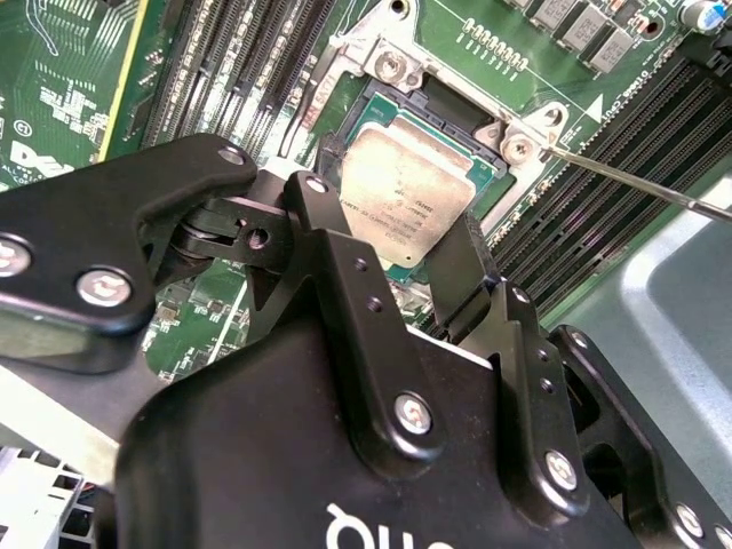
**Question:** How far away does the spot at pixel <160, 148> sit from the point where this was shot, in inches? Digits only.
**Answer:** 3.8

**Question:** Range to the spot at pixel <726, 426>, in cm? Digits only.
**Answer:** 12.3

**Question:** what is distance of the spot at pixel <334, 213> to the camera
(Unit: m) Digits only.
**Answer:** 0.110

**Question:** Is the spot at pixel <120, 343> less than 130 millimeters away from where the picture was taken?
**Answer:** yep

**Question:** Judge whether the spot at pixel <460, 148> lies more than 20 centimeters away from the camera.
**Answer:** nope

